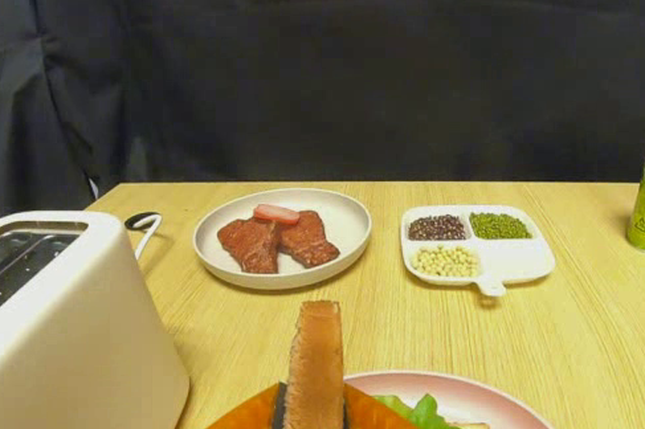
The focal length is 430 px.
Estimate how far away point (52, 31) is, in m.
0.764
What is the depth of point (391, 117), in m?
0.735
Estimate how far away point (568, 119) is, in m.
0.641
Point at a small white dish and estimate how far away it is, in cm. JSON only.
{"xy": [345, 213], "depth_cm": 56.3}
